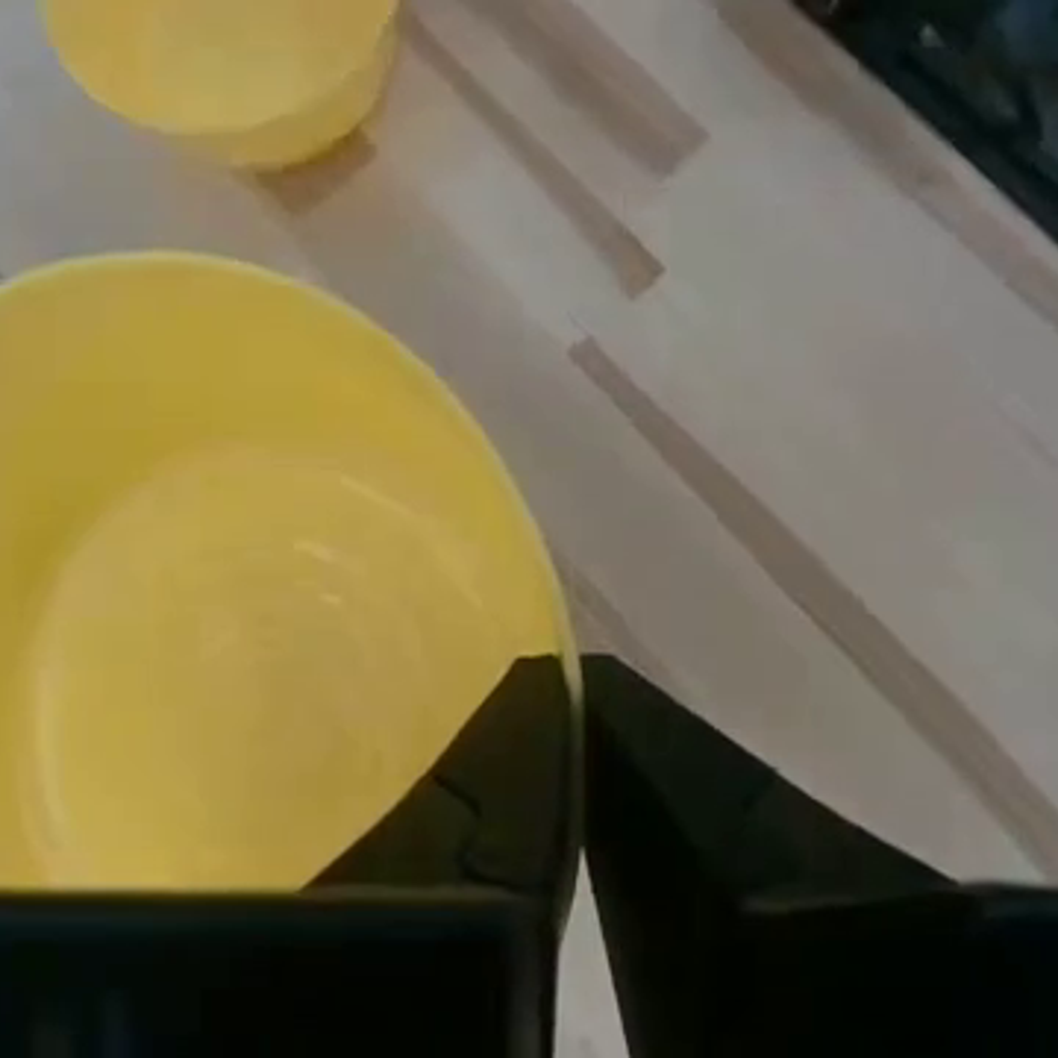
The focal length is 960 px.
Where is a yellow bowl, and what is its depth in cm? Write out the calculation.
Pixel: (251, 74)
Opposite edges: (80, 83), (383, 83)
Size in pixels = 383 - 80 = 303 px
Physical size ≈ 9.7 cm
Distance from the camera = focal length * physical size / size in pixels = 960 * 9.7 / 303 = 30.7 cm
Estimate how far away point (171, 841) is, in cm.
16.2
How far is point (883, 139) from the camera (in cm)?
31.6
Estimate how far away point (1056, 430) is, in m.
0.295
